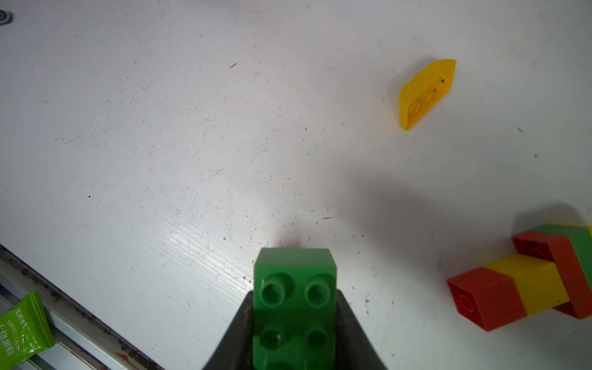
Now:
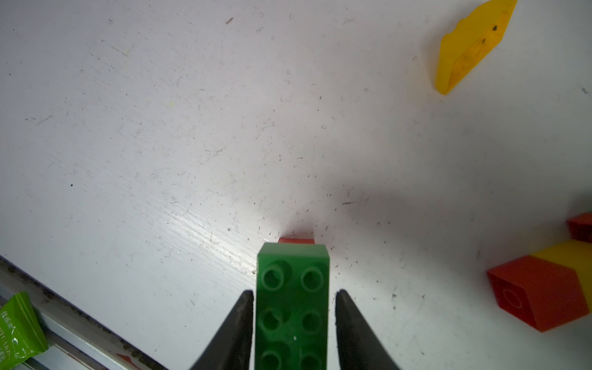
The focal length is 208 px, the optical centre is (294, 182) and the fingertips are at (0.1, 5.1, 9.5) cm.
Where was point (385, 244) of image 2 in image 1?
[359, 254]
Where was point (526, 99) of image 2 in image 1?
[473, 136]
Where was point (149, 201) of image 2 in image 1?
[156, 212]
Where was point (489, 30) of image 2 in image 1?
[438, 82]
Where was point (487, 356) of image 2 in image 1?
[448, 357]
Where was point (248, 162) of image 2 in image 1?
[243, 181]
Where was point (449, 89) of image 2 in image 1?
[410, 126]
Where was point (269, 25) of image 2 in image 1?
[266, 70]
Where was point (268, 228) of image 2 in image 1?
[259, 238]
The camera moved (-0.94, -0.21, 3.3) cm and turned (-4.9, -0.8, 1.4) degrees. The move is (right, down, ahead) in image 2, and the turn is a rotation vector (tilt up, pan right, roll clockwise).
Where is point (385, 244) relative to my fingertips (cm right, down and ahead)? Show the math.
Match in image 1: (359, 254)
Lens distortion: small
Corrected for the turn = (359, 254) rotated by (4.9, 0.8, -1.4) degrees = (362, 233)
Disparity in x = 362 - 385 = -23 px
Pixels from centre = 362 - 294 = 68 px
Depth = (focal length * move right - pixels from centre * move ahead) / disparity = (208 * (-0.94) - 68 * 3.3) / (-23) = (-195.52 - 224.4) / (-23) = -419.92 / (-23) = 18.3 cm
Right of the camera: about 8.0 cm
Down from the camera: about 5.1 cm
From the fingertips = (right, down, depth) - fingertips = (8.0, 5.1, 18.3) - (0.1, 5.1, 9.5) = (7.9, 0.0, 8.8) cm
Between the fingers? no
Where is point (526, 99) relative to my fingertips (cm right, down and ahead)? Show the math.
Match in image 1: (473, 136)
Lens distortion: small
Corrected for the turn = (473, 136) rotated by (4.9, 0.8, -1.4) degrees = (481, 112)
Disparity in x = 481 - 526 = -45 px
Pixels from centre = 481 - 294 = 187 px
Depth = (focal length * move right - pixels from centre * move ahead) / disparity = (208 * (-0.94) - 187 * 3.3) / (-45) = (-195.52 - 617.1) / (-45) = -812.62 / (-45) = 18.1 cm
Right of the camera: about 20.3 cm
Down from the camera: about -6.8 cm
From the fingertips = (right, down, depth) - fingertips = (20.3, -6.8, 18.1) - (0.1, 5.1, 9.5) = (20.2, -11.9, 8.6) cm
Between the fingers? no
